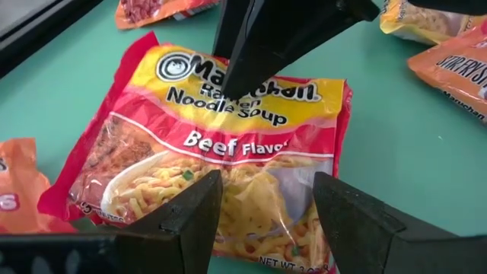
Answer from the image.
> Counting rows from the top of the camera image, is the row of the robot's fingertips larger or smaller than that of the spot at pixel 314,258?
Smaller.
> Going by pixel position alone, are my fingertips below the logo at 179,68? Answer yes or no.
Yes.
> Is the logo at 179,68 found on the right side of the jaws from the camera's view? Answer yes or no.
No.
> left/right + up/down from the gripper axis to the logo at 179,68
4.5 cm to the left; 4.6 cm up.
